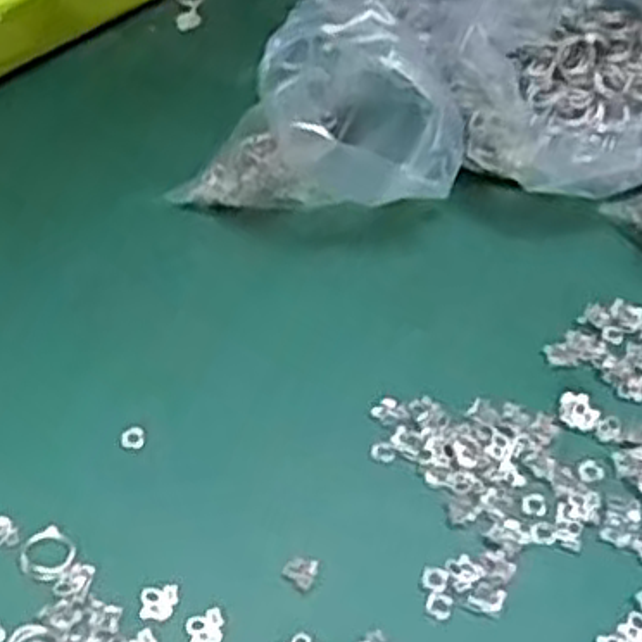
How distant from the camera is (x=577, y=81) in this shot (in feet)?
1.987

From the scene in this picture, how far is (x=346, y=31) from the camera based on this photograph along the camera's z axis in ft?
1.710

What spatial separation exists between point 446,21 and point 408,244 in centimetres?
19.5

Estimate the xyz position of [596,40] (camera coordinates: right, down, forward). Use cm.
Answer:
(14.8, -15.2, 61.4)

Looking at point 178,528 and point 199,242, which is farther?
point 199,242

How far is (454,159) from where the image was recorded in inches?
21.23

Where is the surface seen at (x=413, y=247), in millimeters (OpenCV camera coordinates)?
(46, -37, 570)

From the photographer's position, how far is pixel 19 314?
1.745ft

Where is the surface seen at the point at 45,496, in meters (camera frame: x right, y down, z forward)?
(-0.112, 0.072, 0.451)

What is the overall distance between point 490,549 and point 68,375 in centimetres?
20.1

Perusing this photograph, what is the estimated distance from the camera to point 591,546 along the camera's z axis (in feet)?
1.508

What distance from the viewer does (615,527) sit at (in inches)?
18.33

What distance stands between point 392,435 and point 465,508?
4.4 cm

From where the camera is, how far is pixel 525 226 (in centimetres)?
57.4

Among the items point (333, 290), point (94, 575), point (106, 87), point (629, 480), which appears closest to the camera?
point (94, 575)

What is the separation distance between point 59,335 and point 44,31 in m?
0.214

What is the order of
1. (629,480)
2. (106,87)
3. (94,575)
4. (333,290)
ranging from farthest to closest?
(106,87) → (333,290) → (629,480) → (94,575)

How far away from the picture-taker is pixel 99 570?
43.1 cm

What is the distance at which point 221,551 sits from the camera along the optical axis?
17.36 inches

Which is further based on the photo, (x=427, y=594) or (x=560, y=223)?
(x=560, y=223)

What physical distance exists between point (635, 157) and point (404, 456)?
201mm

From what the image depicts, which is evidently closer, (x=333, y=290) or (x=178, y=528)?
(x=178, y=528)

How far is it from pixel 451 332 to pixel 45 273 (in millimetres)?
203
